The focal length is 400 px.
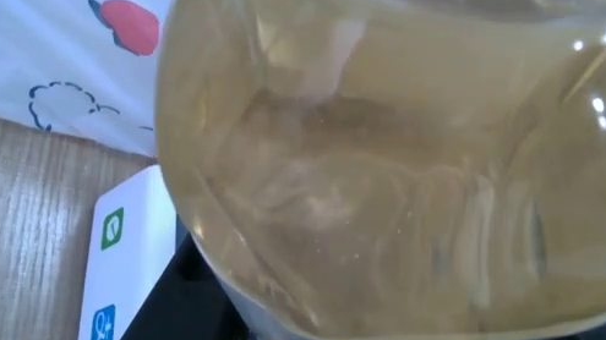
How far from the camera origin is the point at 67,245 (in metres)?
0.196

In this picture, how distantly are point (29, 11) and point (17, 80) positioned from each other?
3.1cm

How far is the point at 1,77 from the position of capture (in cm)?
18.7

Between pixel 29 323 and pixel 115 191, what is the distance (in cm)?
6.4

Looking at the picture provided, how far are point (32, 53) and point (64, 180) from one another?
0.061 m

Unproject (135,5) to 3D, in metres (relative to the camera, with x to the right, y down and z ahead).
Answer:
(-0.074, -0.073, 0.184)

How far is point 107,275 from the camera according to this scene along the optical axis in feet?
0.586

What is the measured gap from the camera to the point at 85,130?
21.5 centimetres

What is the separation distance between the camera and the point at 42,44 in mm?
186

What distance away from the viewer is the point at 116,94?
7.95 inches

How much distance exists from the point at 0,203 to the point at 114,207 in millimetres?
45

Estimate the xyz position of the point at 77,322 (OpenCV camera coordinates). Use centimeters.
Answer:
(-9.9, 6.8, 18.3)

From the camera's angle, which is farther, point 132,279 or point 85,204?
point 85,204

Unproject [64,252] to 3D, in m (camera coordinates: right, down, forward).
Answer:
(-0.110, 0.038, 0.193)

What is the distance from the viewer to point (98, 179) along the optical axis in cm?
22.2

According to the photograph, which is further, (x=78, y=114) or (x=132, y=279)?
(x=78, y=114)

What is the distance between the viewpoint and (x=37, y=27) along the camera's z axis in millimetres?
184

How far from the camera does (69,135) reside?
0.722 feet

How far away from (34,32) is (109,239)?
0.315ft

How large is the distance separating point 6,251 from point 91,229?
0.036 m
